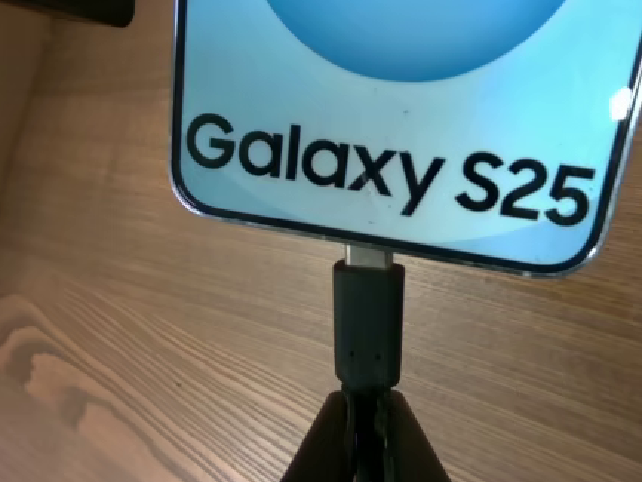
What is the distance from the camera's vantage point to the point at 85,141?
0.639m

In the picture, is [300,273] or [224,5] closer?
[224,5]

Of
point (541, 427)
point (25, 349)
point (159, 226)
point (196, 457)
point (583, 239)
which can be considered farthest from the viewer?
point (25, 349)

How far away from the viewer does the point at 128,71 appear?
2.010 ft

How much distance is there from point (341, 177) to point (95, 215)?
58.3 cm

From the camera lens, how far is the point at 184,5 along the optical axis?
0.077 meters

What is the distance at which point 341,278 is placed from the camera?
0.087m

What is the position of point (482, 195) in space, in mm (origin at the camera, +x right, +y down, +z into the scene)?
(24, -7, 69)

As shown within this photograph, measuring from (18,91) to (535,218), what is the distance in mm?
842

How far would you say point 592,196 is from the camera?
0.211 feet

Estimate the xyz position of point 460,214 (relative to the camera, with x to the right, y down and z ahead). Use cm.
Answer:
(2.1, -0.4, 7.0)

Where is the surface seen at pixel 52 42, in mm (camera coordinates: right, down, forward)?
(-394, -294, 743)

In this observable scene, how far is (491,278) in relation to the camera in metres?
0.313

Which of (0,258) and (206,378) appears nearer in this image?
(206,378)

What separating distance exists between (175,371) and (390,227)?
0.441 meters

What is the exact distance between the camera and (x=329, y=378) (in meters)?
0.372

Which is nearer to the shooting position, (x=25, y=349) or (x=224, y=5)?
(x=224, y=5)

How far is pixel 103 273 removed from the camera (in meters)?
0.564

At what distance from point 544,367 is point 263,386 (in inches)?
8.91

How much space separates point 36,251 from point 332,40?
693mm

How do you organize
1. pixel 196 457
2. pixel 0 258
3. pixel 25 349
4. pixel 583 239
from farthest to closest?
1. pixel 0 258
2. pixel 25 349
3. pixel 196 457
4. pixel 583 239

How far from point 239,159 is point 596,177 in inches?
2.12

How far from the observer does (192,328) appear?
469 mm
